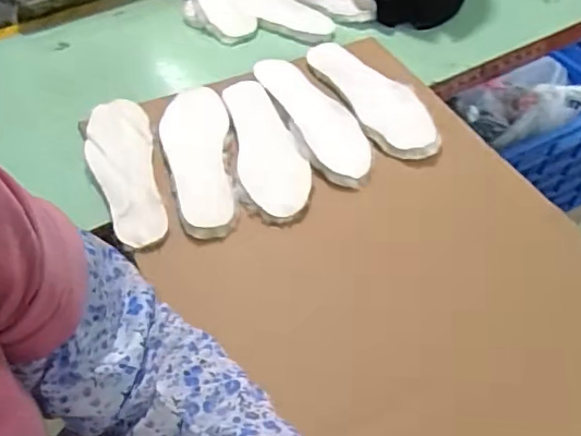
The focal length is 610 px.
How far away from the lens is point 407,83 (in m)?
0.918

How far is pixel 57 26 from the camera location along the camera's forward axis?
106.3 cm

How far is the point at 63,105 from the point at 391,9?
580mm

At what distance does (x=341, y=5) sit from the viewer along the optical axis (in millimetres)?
1058

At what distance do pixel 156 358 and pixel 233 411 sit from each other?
55 millimetres

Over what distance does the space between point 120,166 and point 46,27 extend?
405mm

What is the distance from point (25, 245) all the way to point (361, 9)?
2.962 feet

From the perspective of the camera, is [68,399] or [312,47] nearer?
[68,399]

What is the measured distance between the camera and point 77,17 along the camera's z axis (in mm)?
1075

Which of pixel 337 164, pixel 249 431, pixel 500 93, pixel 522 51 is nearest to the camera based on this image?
pixel 249 431

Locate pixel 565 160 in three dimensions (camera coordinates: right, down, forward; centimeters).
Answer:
(65.7, -13.7, 150.0)

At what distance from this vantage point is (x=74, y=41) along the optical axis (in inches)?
41.40

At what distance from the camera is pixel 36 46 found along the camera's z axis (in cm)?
102.8

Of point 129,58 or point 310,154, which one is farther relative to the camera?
point 129,58

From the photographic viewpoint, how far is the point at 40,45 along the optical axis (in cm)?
102.9

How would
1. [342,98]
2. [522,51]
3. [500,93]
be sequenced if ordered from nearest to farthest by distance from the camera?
[342,98]
[522,51]
[500,93]

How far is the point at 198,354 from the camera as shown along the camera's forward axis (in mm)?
342

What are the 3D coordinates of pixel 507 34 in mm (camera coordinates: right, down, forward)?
(347, -294, 998)

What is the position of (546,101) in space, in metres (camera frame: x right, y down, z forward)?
(0.618, -0.281, 1.511)

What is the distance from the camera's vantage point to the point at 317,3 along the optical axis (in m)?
1.068

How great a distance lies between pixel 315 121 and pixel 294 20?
257 mm

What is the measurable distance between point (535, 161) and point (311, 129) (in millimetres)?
764

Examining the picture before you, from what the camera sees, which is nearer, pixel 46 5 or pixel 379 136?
pixel 379 136
